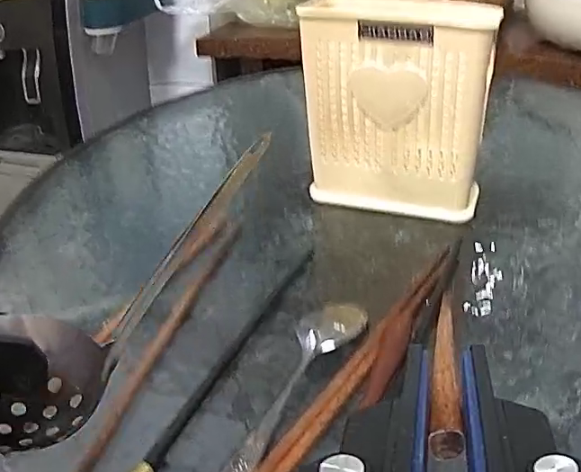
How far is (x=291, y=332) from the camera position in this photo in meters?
0.333

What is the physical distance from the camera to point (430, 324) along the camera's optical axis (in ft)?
1.064

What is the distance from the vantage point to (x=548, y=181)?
0.467 metres

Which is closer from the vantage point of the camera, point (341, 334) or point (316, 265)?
point (341, 334)

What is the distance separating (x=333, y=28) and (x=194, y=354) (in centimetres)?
23.8

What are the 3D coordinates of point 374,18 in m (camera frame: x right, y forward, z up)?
(0.052, 0.356, 0.149)

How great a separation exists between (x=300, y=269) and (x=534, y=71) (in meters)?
0.657

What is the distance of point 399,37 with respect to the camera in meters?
0.357

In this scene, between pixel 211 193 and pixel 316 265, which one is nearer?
pixel 316 265

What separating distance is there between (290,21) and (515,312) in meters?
0.825

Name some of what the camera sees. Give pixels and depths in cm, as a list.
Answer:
- spoon (316,347): 30.3 cm

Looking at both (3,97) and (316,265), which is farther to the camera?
(3,97)

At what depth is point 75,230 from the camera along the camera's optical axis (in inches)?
17.94

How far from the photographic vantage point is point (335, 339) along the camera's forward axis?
12.00 inches

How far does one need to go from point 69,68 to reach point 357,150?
730 mm

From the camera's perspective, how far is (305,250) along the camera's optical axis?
406 millimetres

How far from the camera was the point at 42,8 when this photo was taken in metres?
0.844

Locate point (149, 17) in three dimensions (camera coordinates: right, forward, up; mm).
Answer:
(-325, 1106, 455)
